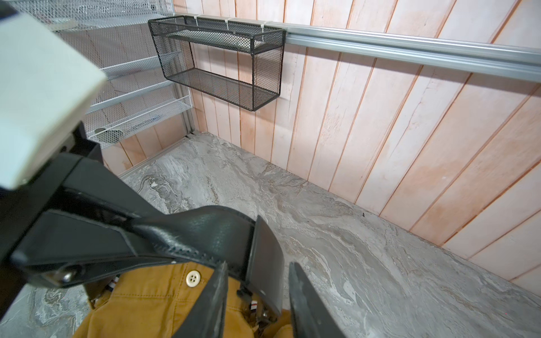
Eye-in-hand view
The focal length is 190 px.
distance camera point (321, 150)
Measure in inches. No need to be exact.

Close to 21 inches.

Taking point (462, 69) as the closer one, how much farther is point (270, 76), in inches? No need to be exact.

7 inches more distance.

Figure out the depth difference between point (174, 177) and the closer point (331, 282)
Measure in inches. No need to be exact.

By about 9 inches.

